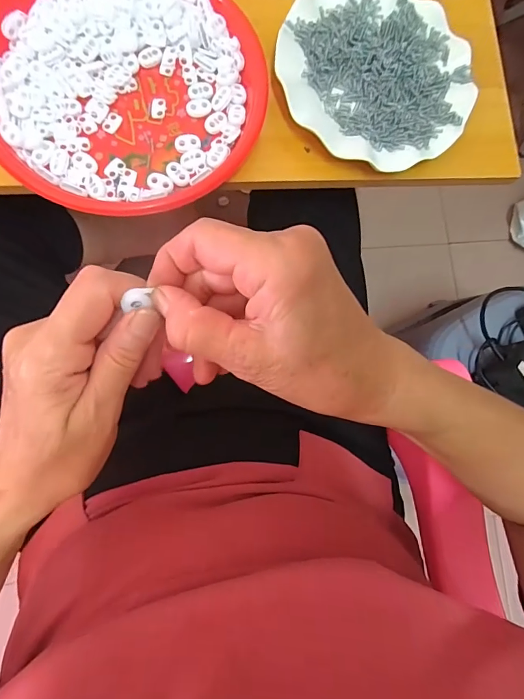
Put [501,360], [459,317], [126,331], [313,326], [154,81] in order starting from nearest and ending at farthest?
[313,326], [126,331], [154,81], [501,360], [459,317]

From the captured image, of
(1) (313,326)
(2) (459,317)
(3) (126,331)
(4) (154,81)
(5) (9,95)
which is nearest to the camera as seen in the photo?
(1) (313,326)

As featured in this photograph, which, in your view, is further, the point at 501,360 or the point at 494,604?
the point at 501,360

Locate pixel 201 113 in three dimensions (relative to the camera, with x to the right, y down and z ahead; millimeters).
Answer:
(-53, -207, 351)

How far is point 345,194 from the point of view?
1.560 ft

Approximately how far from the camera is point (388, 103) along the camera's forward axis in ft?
1.204

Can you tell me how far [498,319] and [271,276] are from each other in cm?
55.3

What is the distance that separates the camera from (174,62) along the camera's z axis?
352 millimetres

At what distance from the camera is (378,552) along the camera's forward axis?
0.294 meters

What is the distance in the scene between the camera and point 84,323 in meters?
0.177

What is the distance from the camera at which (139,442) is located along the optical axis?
0.399 metres

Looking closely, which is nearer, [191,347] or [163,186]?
[191,347]

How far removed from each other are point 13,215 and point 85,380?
0.327m

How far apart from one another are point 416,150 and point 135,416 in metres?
0.359

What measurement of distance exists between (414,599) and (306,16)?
45.1 centimetres

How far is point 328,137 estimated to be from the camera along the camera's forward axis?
35.4cm

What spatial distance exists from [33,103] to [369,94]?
11.39 inches

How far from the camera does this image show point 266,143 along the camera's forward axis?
1.296ft

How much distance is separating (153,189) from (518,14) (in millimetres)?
980

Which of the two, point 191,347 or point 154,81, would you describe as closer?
point 191,347

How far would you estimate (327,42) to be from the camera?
362mm

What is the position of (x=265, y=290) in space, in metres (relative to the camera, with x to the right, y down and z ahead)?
(0.001, -0.024, 0.164)

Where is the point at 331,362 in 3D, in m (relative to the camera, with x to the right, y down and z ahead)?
(0.030, 0.006, 0.175)
